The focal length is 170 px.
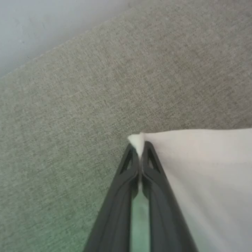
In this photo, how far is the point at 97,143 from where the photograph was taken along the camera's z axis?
0.112 meters

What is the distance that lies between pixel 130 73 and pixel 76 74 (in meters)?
0.041

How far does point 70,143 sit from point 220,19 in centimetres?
14.5

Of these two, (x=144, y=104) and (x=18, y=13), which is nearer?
(x=144, y=104)

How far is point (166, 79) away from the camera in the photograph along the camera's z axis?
11.7 centimetres

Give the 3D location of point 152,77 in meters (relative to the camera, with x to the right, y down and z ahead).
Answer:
(0.018, -0.034, 0.119)

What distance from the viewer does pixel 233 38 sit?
0.116 meters

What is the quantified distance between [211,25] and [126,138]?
0.356 ft

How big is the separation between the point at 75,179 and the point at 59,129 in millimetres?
35

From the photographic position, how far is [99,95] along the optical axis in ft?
0.401

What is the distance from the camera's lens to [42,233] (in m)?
0.103

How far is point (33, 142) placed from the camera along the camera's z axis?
121 mm

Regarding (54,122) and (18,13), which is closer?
(54,122)

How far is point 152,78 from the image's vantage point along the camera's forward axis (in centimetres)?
11.9

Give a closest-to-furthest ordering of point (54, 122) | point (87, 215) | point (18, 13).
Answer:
point (87, 215)
point (54, 122)
point (18, 13)

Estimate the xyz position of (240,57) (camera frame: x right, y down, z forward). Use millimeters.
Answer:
(80, -49, 111)

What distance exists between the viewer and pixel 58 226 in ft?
0.337

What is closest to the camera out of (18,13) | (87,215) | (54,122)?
(87,215)

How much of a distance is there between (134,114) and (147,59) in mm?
44

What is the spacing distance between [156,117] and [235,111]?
5.1 cm

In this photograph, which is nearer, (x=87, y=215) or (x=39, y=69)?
(x=87, y=215)

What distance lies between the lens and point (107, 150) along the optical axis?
0.360 feet

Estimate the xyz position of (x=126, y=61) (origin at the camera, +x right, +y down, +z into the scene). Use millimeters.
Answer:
(0, -48, 127)
